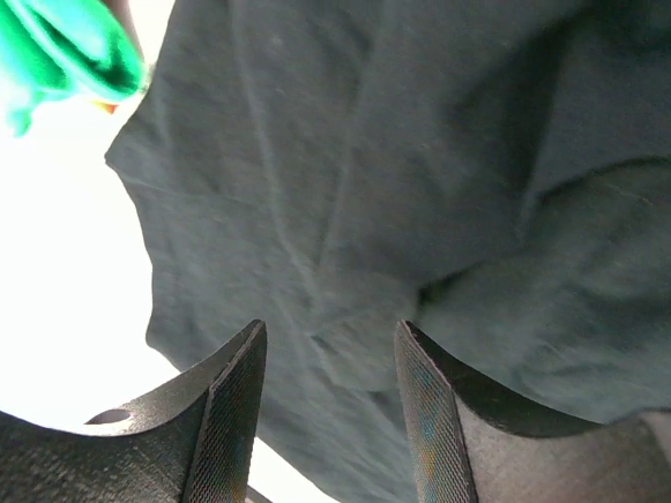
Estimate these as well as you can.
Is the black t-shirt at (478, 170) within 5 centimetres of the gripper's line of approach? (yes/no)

no

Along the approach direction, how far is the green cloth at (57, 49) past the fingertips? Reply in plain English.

Along the gripper's pointing direction, the green cloth at (57, 49) lies ahead of the fingertips by 3.8 inches.

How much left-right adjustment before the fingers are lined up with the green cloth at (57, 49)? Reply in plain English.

The left/right displacement of the green cloth at (57, 49) relative to the tool tip is 4.1 inches left.

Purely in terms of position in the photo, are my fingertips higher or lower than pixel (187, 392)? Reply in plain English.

The fingertips are higher in the photo.

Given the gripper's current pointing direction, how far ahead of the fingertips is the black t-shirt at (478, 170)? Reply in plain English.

The approach depth from the fingertips to the black t-shirt at (478, 170) is about 0.4 inches.

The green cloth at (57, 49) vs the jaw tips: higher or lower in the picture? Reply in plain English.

The green cloth at (57, 49) is higher in the picture.

